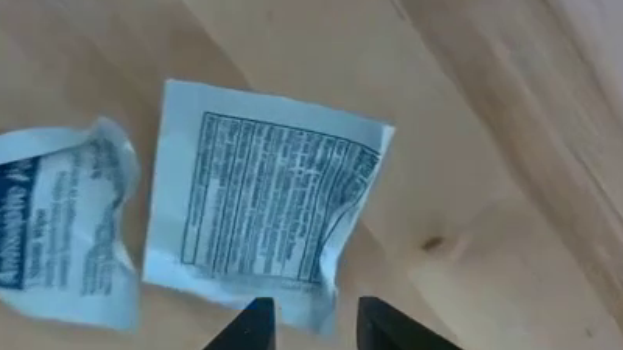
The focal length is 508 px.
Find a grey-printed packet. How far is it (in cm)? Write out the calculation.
Pixel: (305, 297)
Edges: (219, 302), (283, 97)
Apparent size = √((283 − 219)² + (302 − 97)²) = 215 px
True size ≈ 4.7 cm
Depth = focal length × true size / apparent size = 508 × 4.7 / 215 = 11.1 cm
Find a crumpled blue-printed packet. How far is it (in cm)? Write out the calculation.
Pixel: (25, 227)
Edges: (20, 131), (20, 312)
Apparent size = 312 − 131 = 181 px
True size ≈ 3.9 cm
Depth = focal length × true size / apparent size = 508 × 3.9 / 181 = 10.9 cm
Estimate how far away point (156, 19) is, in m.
0.094
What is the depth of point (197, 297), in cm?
11.7
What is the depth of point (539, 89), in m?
0.103
